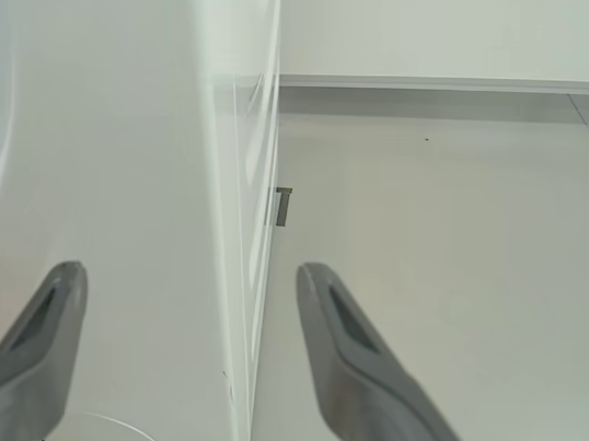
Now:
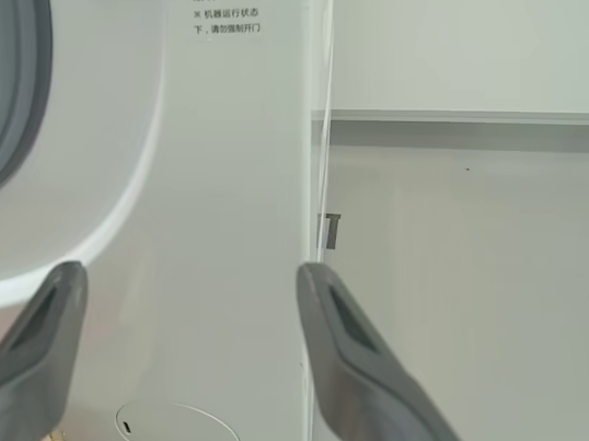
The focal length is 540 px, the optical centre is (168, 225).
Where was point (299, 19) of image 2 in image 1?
out of view
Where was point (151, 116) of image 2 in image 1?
[8, 69]
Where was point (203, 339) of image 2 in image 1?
[108, 343]
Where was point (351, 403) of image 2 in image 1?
on the gripper
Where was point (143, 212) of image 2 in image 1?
[14, 195]
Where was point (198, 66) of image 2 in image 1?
out of view
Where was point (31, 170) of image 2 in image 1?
out of view
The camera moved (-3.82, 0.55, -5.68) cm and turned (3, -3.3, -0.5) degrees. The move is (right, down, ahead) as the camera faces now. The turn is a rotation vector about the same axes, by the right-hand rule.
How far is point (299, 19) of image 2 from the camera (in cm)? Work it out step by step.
Same point in image 1: out of view, so can't triangulate
Depth ~ 20.6 cm
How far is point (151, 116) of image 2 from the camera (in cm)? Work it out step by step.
Same point in image 1: (8, 69)
Lens distortion: small
With the camera's turn undone = (8, 69) rotated by (-3, 3.3, 0.5) degrees = (44, 100)
Parallax in x = 44 - 151 = -107 px
Pixels from centre = 44 - 168 = -124 px
Depth = (focal length * move right - pixels from centre * move ahead) / parallax = (540 * (-3.82) - (-124) * (-5.68)) / (-107) = (-2062.8 - 704.32) / (-107) = -2767.12 / (-107) = 25.9 cm
